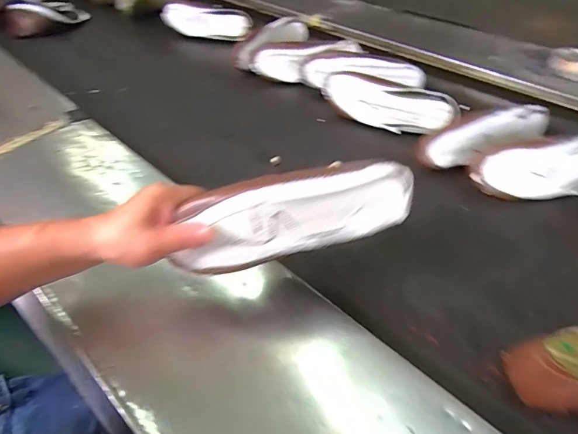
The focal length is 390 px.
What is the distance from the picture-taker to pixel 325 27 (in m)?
1.03

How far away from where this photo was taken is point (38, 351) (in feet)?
3.69

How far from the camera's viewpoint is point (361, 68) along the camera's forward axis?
0.77 metres

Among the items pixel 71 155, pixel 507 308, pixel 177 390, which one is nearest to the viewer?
pixel 177 390

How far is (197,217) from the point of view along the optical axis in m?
0.36

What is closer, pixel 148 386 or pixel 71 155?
pixel 148 386

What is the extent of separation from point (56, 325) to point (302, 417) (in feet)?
1.01

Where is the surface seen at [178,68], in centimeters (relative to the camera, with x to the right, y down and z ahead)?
(-31.2, -41.8, 109.5)

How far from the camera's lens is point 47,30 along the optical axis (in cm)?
110.7

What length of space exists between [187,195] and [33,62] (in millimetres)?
1040

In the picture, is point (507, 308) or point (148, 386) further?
point (507, 308)

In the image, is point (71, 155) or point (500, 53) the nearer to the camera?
point (71, 155)

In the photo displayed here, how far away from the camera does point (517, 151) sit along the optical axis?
1.859 feet

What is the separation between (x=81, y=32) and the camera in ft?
3.64

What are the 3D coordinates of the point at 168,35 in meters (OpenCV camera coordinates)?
(-0.326, -0.491, 1.055)

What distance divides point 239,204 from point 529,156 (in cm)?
44.8

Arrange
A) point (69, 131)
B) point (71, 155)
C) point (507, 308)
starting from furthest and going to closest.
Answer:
point (69, 131)
point (71, 155)
point (507, 308)

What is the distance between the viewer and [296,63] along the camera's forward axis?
2.725 ft

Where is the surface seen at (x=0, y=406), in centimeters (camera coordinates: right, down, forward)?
(-37.1, 24.3, 49.6)

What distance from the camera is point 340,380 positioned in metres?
0.38

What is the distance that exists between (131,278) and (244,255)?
205 mm

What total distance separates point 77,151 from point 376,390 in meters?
0.58

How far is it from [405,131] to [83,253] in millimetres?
583
